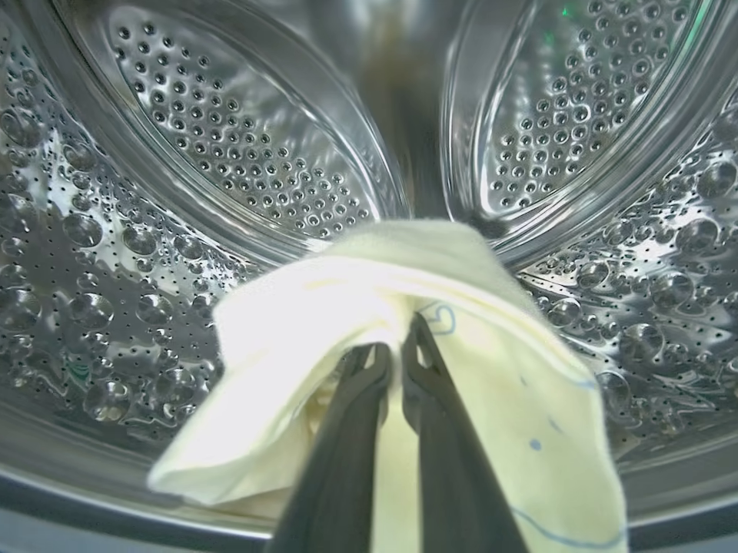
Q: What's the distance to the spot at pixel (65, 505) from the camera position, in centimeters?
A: About 13.2 centimeters.
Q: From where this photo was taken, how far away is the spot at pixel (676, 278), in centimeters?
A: About 22.3 centimeters.
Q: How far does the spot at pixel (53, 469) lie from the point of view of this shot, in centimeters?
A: About 13.7 centimeters.
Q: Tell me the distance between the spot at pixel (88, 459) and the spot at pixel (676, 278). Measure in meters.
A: About 0.323 meters.
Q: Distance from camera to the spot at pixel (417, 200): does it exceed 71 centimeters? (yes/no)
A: No.
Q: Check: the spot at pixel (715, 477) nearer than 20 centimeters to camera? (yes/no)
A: Yes.
